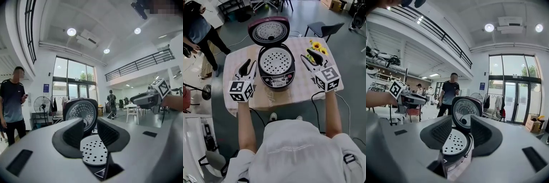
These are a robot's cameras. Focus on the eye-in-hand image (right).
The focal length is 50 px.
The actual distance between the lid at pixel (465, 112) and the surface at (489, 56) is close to 4.54 m.
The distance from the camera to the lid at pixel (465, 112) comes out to 0.40 m.
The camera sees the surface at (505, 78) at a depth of 2.43 m.
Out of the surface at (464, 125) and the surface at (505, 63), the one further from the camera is the surface at (505, 63).
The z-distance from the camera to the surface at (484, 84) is 3.07 m.
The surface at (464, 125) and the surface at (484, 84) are 3.19 m apart.
